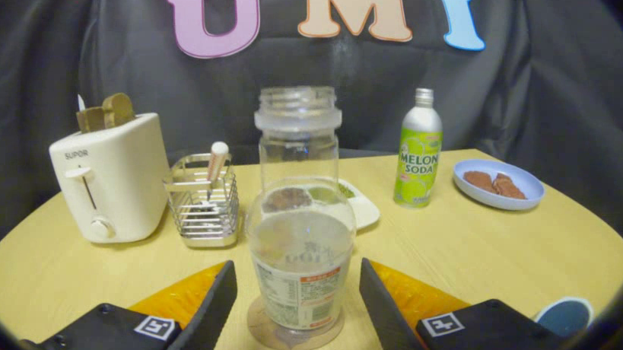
Q1. Check whether the spot at pixel (167, 23) lies at a greater depth than the spot at pixel (185, 259). Reply YES or NO.
A1. YES

Q2. How far from the camera would you say the spot at pixel (327, 248) is? In mm, please. No need to be exact. Digits only.
A2. 111

Q3. What's the camera's distance to the spot at pixel (266, 150)? In mm, please. No need to be exact. Digits only.
A3. 101

Q4. Depth of the spot at pixel (353, 71) minus depth of the spot at pixel (233, 219)? In mm, please. No need to be exact. Digits only.
A4. 335

